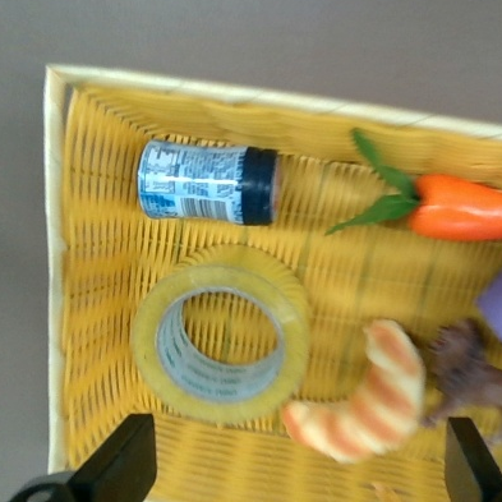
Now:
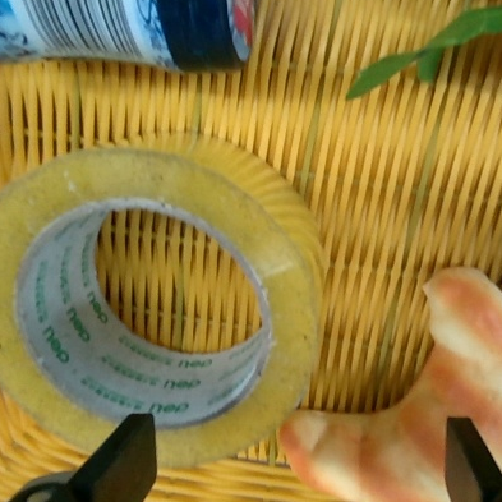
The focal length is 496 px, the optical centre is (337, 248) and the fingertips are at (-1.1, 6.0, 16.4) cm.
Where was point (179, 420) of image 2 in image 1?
[232, 399]
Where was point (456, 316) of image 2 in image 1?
[381, 346]
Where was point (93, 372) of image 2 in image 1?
[185, 372]
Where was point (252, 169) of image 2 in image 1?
[273, 265]
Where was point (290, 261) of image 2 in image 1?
[294, 316]
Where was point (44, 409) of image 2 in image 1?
[163, 390]
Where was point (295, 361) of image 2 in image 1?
[296, 368]
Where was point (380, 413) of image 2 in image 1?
[340, 401]
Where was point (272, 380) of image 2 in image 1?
[284, 378]
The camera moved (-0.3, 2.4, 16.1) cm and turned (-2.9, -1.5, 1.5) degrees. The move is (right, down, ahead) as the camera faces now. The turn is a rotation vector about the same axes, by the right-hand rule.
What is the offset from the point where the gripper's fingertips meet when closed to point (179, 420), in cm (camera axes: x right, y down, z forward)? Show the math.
Same point in image 1: (232, 399)
Lens distortion: small
Without the rotation = (232, 399) rotated by (2.9, 1.5, -1.5) degrees = (250, 374)
Disparity in x = 250 - 179 = 71 px
Pixels from centre = 250 - 337 = -87 px
Depth = (focal length * move right - pixels from centre * move ahead) / disparity = (496 * (-0.3) - (-87) * 16.1) / 71 = (-148.8 - (-1400.7)) / 71 = 1251.9 / 71 = 17.6 cm
Right of the camera = (x - centre x) * depth / focal length = (179 - 337) * 17.6 / 496 = -5.6 cm
Down from the camera = (y - centre y) * depth / focal length = (420 - 248) * 17.6 / 496 = 6.1 cm
Offset = (right, down, depth) - fingertips = (-5.6, 6.1, 17.6) - (-1.1, 6.0, 16.4) = (-4.5, 0.1, 1.2) cm
Would closing now pinch that exact spot? maybe
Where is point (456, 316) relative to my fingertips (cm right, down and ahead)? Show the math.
Same point in image 1: (381, 346)
Lens distortion: small
Without the rotation = (381, 346) rotated by (2.9, 1.5, -1.5) degrees = (396, 319)
Disparity in x = 396 - 456 = -60 px
Pixels from centre = 396 - 337 = 59 px
Depth = (focal length * move right - pixels from centre * move ahead) / disparity = (496 * (-0.3) - 59 * 16.1) / (-60) = (-148.8 - 949.9) / (-60) = -1098.7 / (-60) = 18.3 cm
Right of the camera = (x - centre x) * depth / focal length = (456 - 337) * 18.3 / 496 = 4.4 cm
Down from the camera = (y - centre y) * depth / focal length = (316 - 248) * 18.3 / 496 = 2.5 cm
Offset = (right, down, depth) - fingertips = (4.4, 2.5, 18.3) - (-1.1, 6.0, 16.4) = (5.5, -3.5, 1.9) cm
Would closing now pinch that exact spot? no
